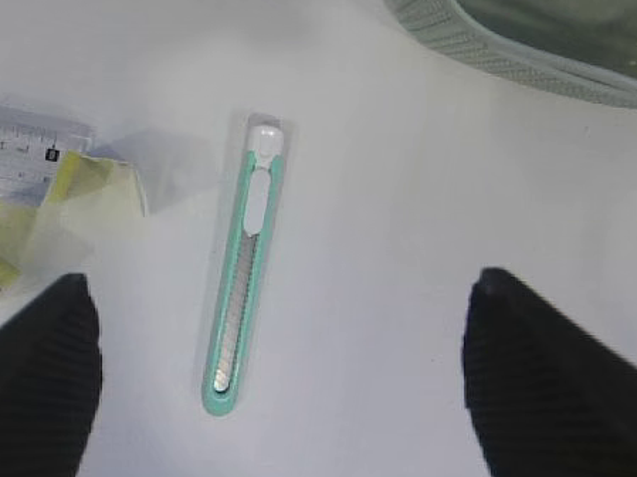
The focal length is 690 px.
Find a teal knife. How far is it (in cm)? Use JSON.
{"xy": [243, 271], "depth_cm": 30.7}
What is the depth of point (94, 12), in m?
0.306
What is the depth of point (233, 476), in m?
0.310
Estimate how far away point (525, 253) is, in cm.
33.2
